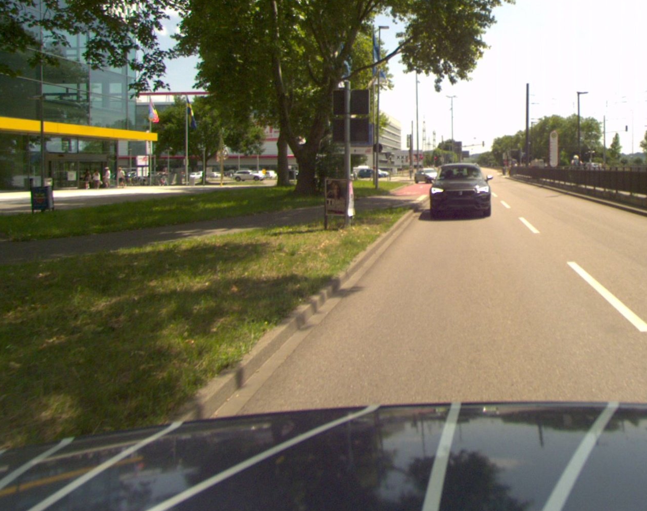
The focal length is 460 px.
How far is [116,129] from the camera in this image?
45.0 meters

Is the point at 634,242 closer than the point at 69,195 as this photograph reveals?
Yes

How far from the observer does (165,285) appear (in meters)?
7.13

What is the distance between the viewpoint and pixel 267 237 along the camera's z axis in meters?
11.6

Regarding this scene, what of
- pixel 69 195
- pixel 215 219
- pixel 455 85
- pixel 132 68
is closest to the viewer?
pixel 132 68

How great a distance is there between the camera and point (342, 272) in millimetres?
7277

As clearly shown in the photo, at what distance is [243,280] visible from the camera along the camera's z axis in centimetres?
711

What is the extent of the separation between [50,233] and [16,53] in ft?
15.0

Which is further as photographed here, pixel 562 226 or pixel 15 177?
pixel 15 177

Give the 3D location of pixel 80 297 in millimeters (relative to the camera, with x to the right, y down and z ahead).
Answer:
(-2649, 399, 6653)

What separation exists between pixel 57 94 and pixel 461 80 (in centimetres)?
4815

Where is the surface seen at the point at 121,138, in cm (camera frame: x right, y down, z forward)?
(-1690, -1073, 4666)

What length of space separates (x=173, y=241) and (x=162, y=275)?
4.86 metres

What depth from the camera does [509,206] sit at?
1669 centimetres

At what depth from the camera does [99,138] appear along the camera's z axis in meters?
47.0

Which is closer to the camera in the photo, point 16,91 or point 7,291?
point 7,291

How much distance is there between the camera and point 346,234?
1087 centimetres

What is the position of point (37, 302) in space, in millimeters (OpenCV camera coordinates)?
(-3091, 447, 6709)

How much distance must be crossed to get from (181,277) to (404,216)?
802 centimetres

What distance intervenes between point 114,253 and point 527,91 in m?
37.4

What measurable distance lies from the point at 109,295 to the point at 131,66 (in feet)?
29.5

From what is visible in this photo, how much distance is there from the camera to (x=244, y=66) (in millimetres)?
21039

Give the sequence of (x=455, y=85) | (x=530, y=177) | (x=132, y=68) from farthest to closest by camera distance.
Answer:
(x=530, y=177)
(x=455, y=85)
(x=132, y=68)
